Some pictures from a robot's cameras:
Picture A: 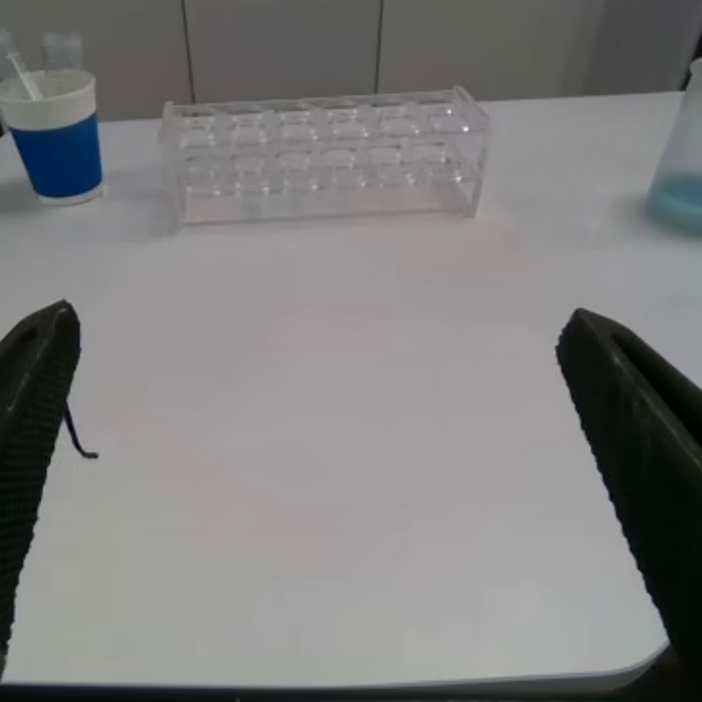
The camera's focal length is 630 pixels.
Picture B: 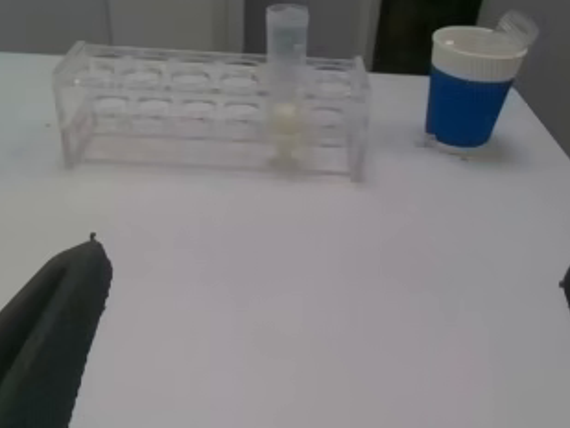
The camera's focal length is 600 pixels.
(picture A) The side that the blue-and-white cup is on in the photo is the left.
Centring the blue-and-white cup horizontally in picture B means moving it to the left.
